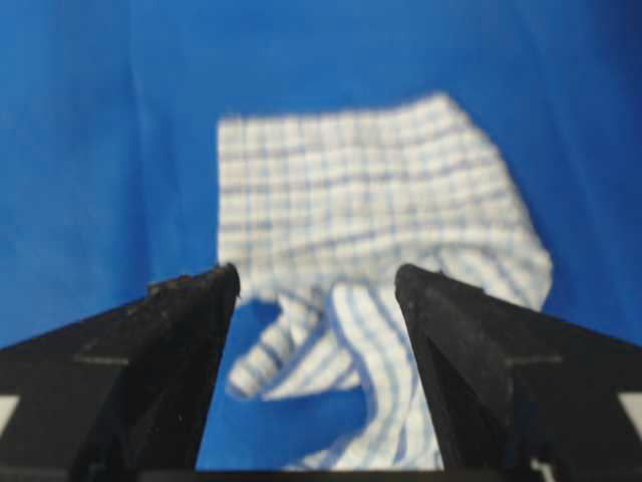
what depth is the folded towel at 360,182 at
Give it in m.
0.391
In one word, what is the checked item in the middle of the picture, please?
Cloth
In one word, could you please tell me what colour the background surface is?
Blue
I need to know: is the surface at 214,463 nearer the camera than the surface at 313,177 is? Return a boolean.
True
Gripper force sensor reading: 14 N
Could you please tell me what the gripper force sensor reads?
The gripper force sensor reads 14 N.
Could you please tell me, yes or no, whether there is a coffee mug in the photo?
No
